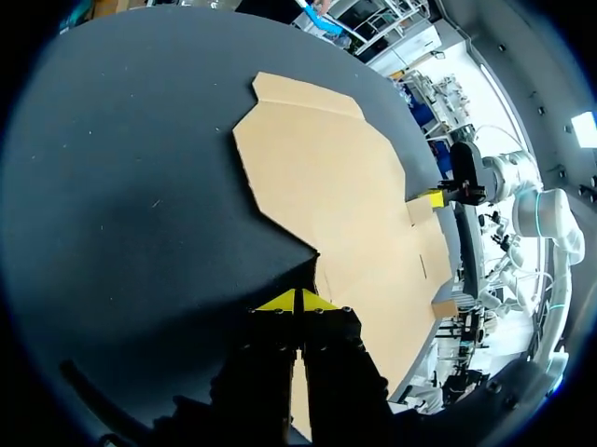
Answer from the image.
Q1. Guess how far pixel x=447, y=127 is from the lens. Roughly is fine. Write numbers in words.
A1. Two hundred eighty-five centimetres

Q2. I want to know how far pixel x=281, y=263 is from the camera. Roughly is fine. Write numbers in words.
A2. Thirteen centimetres

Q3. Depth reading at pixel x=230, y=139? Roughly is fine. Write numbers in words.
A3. Thirteen centimetres

